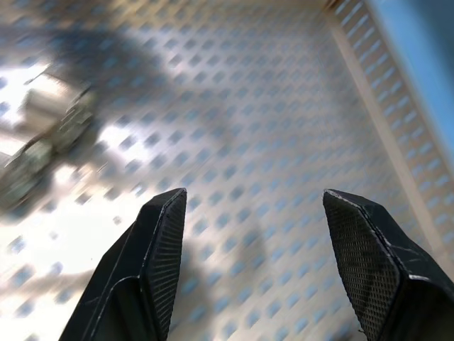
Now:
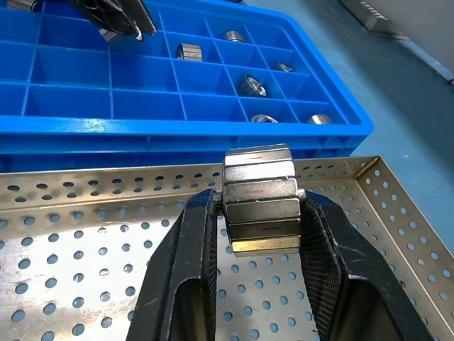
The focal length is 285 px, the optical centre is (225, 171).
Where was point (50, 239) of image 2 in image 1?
out of view
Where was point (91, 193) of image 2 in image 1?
out of view
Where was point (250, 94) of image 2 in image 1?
out of view
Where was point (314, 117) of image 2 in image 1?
out of view
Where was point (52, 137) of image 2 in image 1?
out of view
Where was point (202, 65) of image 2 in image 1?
out of view
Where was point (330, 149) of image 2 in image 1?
out of view
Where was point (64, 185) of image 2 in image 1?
out of view
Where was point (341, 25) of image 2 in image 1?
out of view
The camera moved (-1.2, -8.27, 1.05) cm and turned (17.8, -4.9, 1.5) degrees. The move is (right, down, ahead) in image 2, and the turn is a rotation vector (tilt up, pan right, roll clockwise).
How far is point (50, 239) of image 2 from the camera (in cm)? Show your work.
Same point in image 1: out of view, so can't triangulate
Depth by eye ~ 18.3 cm
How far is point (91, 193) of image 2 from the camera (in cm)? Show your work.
Same point in image 1: out of view, so can't triangulate
Depth by eye ~ 19.8 cm
